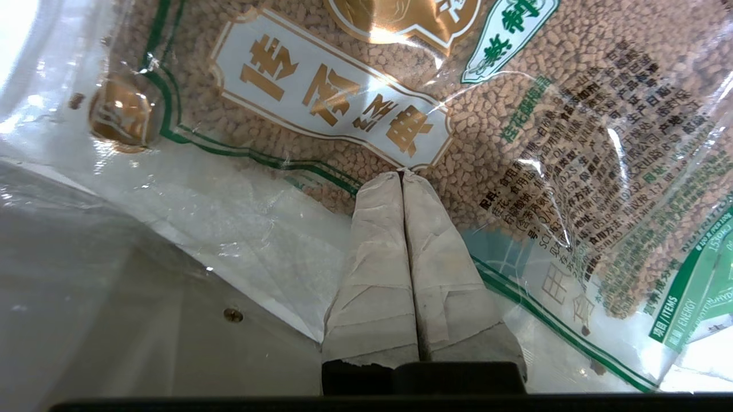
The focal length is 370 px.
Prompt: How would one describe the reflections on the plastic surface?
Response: Bright, glossy glare in places

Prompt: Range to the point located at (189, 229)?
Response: 5.7 inches.

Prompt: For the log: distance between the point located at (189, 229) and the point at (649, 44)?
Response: 7.0 inches.

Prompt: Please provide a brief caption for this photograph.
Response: Wrapped gripper fingers over a clear bag of brown granules

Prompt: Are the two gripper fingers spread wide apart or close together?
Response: Close together

